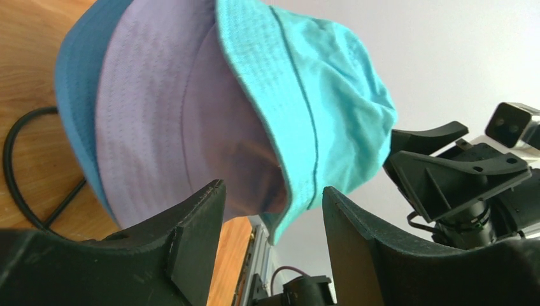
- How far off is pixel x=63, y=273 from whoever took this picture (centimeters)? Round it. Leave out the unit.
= 4
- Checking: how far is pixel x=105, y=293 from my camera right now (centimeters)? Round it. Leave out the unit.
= 5
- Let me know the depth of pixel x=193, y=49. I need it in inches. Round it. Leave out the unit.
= 7
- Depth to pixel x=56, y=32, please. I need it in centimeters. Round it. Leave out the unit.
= 30
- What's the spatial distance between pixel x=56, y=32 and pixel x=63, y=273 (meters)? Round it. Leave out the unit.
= 0.37
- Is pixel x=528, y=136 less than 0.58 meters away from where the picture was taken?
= yes
